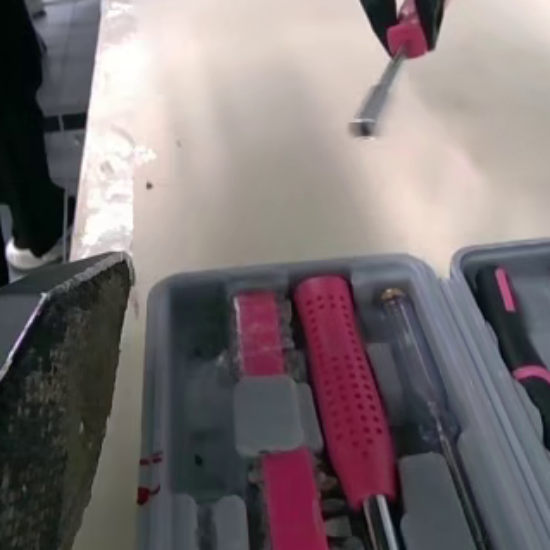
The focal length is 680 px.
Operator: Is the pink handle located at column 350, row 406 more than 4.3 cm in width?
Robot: No.
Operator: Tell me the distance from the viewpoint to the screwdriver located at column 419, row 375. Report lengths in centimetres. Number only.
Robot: 25.1
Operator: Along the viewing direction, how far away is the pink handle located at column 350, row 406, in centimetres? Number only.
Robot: 23.3
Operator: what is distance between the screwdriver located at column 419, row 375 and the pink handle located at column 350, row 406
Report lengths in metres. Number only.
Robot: 0.033
